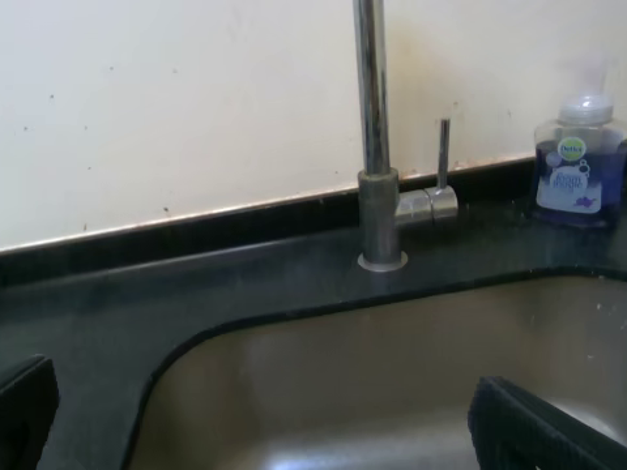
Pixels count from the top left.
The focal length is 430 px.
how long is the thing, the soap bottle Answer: Based on the photo, the length of the soap bottle is estimated at 12.4 cm.
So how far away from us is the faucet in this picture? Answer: Looking through the camera, the faucet is about 38.9 cm away.
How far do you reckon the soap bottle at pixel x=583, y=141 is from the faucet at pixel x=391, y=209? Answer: The Euclidean distance from the soap bottle at pixel x=583, y=141 to the faucet at pixel x=391, y=209 measures 19.0 cm.
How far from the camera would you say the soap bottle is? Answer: The soap bottle sits 39.2 cm from the camera.
